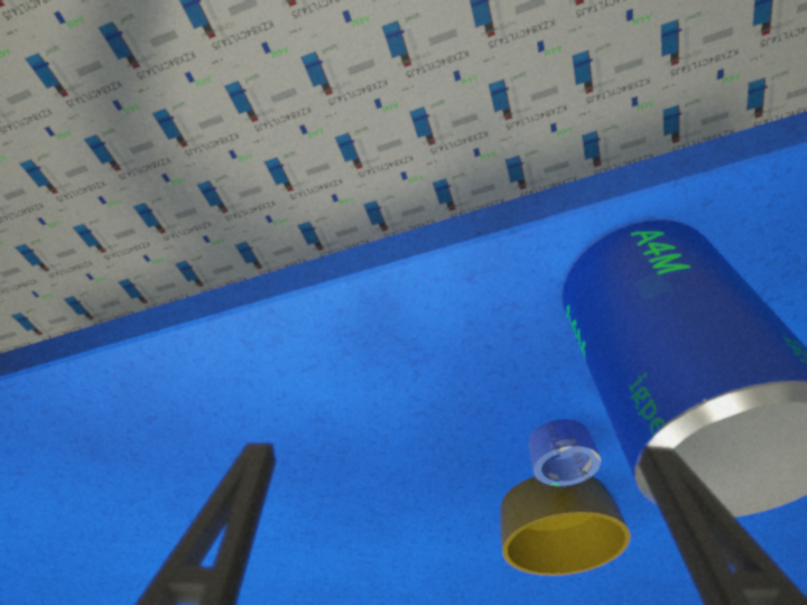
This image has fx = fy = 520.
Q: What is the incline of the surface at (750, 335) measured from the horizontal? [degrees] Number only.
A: 90
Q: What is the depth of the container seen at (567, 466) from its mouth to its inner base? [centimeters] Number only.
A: 1.6
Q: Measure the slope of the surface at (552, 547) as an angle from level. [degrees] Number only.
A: 81
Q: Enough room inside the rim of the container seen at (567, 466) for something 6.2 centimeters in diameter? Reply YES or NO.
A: NO
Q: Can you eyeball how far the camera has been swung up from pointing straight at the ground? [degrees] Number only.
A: 38
